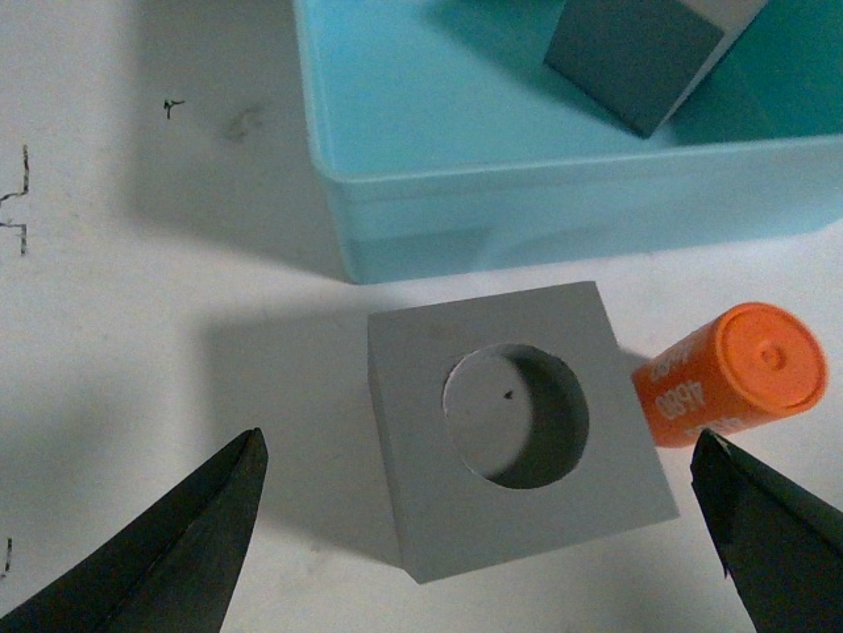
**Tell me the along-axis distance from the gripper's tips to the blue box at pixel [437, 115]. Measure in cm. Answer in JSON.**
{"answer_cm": 27}

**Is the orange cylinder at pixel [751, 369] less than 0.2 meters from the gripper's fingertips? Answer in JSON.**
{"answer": true}

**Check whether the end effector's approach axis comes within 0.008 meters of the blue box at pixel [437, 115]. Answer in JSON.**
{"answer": false}

